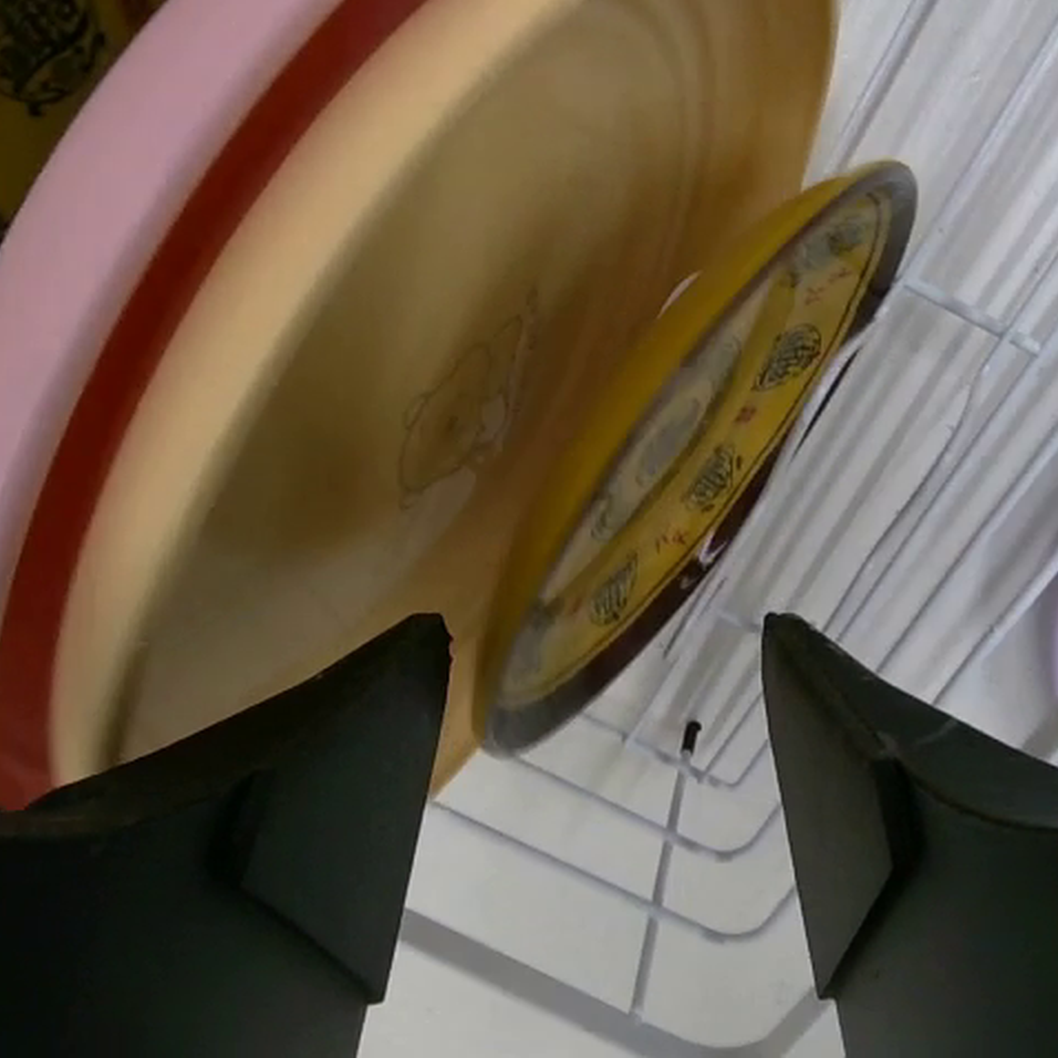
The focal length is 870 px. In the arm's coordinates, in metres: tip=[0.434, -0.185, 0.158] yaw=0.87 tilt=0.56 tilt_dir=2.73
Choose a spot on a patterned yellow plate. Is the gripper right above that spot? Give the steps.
Patterned yellow plate: at (693, 470)
Going straight down, the gripper lands at: (655, 516)
Error right in the picture: about 0.008 m
Error up in the picture: about 0.009 m
Picture right, in the arm's axes = (cos(yaw), sin(yaw)) = (cos(0.87), sin(0.87)) = (0.645, 0.764)
Picture up, in the arm's axes = (-sin(yaw), cos(yaw)) = (-0.764, 0.645)
Move = error right * picture right + error up * picture up = 0.008 * (0.645, 0.764) + 0.009 * (-0.764, 0.645) = (-0.002, 0.012) m
New position = tip + move = (0.434, -0.185) + (-0.002, 0.012) = (0.432, -0.173) m
Length of the move = sqrt((-0.002)^2 + 0.012^2) = 0.012 m
Lined up (within 0.02 m)? 0.012 < 0.02, so yes
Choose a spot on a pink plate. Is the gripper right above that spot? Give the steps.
Pink plate: at (40, 328)
Going straight down, the gripper lands at: (655, 516)
Error right in the picture: about -0.038 m
Error up in the picture: about 0.059 m
Picture right, in the arm's axes = (cos(yaw), sin(yaw)) = (cos(0.87), sin(0.87)) = (0.645, 0.764)
Picture up, in the arm's axes = (-sin(yaw), cos(yaw)) = (-0.764, 0.645)
Move = error right * picture right + error up * picture up = -0.038 * (0.645, 0.764) + 0.059 * (-0.764, 0.645) = (-0.070, 0.009) m
New position = tip + move = (0.434, -0.185) + (-0.070, 0.009) = (0.364, -0.176) m
Length of the move = sqrt((-0.070)^2 + 0.009^2) = 0.071 m
Lined up (within 0.02 m)? 0.071 >= 0.02, so no
